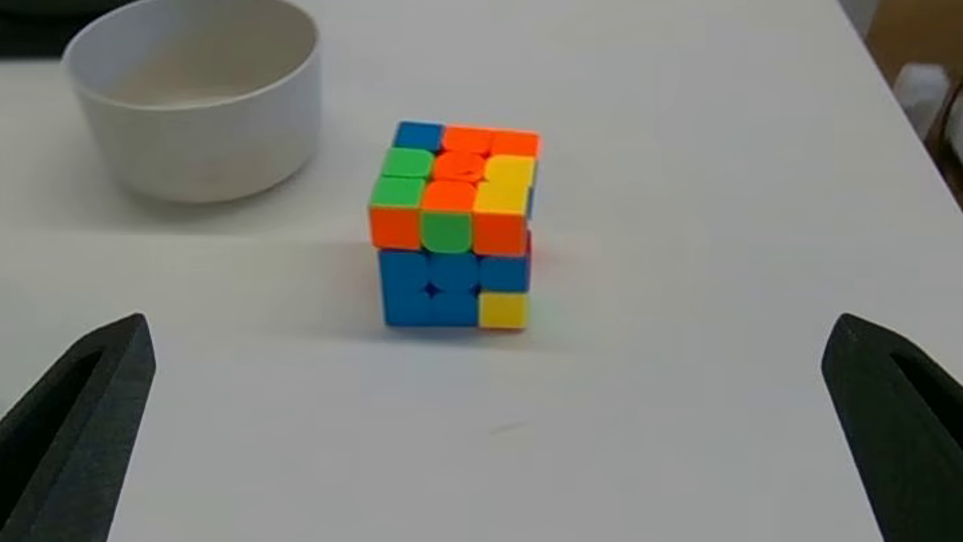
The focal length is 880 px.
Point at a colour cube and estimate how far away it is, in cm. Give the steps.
Pixel: (453, 191)
Edges: (443, 325), (458, 125)
Apparent span = √((458 - 443)² + (325 - 125)²) = 201 px
Real span ≈ 7.7 cm
Distance from the camera = focal length · real span / apparent span = 880 · 7.7 / 201 = 33.7 cm
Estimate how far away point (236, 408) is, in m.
0.321
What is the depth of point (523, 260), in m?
0.321
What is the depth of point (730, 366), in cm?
33.4
